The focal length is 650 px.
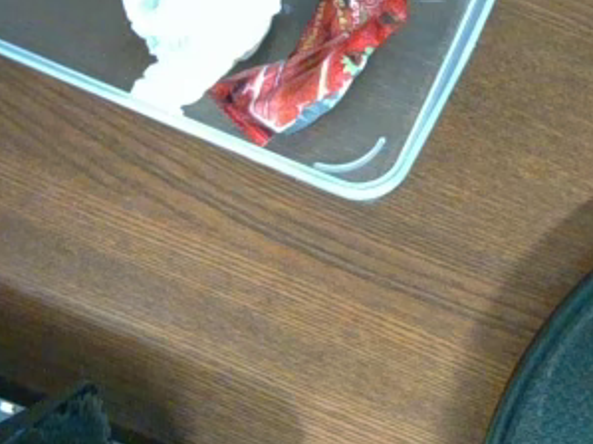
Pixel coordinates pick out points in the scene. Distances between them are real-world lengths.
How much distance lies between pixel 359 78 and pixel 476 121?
65mm

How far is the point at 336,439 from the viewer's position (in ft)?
1.031

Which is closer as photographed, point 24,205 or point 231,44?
point 231,44

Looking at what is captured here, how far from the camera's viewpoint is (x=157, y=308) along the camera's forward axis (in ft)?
1.096

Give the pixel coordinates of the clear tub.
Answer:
(473,28)

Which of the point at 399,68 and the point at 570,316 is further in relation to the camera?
the point at 399,68

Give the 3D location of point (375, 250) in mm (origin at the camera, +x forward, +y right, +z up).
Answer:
(322, 40, -14)

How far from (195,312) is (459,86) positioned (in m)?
0.175

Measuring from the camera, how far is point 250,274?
32.9 centimetres

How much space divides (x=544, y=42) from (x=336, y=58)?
117mm

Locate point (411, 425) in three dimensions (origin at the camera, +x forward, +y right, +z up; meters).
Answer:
(0.310, 0.056, -0.098)

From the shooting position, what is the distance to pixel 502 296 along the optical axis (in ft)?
1.017

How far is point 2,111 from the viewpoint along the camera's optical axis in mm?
357

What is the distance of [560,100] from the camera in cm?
31.7

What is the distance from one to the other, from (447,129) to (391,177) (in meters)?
0.038

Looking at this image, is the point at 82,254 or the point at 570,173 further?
the point at 82,254

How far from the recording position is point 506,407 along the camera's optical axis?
294 millimetres

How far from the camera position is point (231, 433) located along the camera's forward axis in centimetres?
32.2
